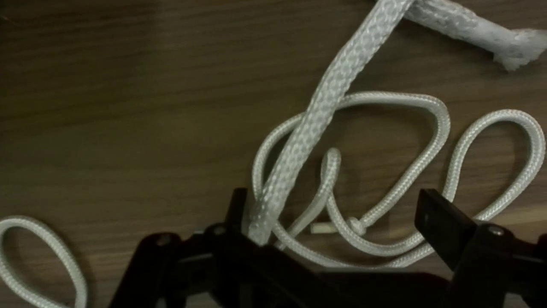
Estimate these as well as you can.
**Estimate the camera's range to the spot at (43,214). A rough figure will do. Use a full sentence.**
Along the camera's viewing axis, the spot at (43,214) is 18 cm out.

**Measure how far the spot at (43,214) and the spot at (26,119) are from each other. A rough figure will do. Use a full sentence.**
The 3D distance between the spot at (43,214) and the spot at (26,119) comes to 5 cm.

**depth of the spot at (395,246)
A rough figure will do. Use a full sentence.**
The photo places the spot at (395,246) at a depth of 19 cm.

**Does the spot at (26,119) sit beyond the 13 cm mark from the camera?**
yep

